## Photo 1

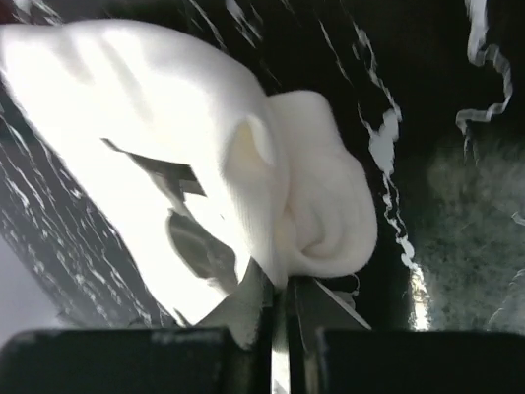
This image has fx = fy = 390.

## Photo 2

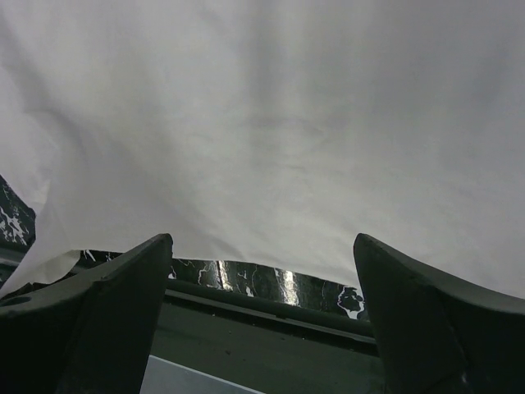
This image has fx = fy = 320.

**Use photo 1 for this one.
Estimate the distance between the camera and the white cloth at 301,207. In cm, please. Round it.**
13

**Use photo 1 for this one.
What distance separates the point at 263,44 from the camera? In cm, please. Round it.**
17

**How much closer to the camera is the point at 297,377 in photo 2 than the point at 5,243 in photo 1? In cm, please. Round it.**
34

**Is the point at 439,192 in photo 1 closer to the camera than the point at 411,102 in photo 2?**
yes

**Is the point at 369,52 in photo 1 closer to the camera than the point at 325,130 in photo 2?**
yes

